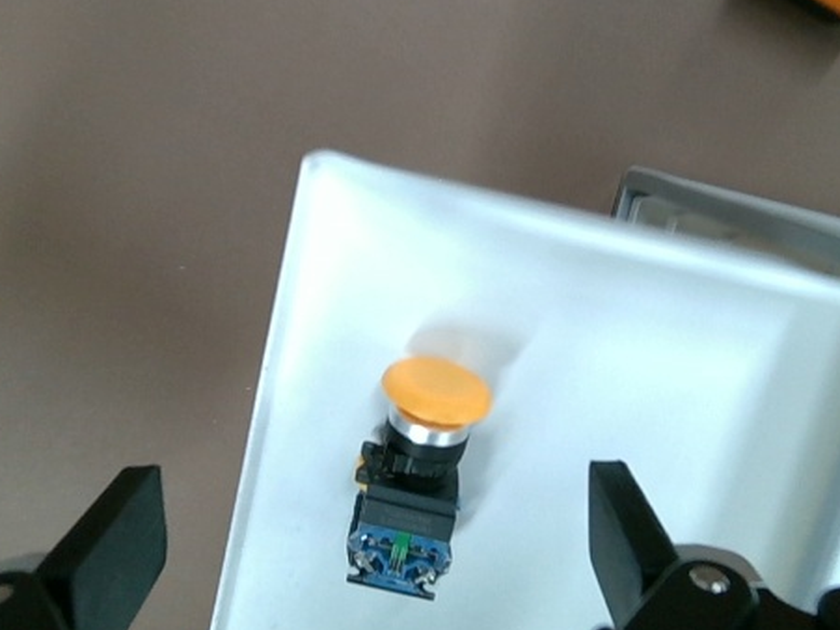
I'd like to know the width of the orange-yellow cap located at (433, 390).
3.7 cm
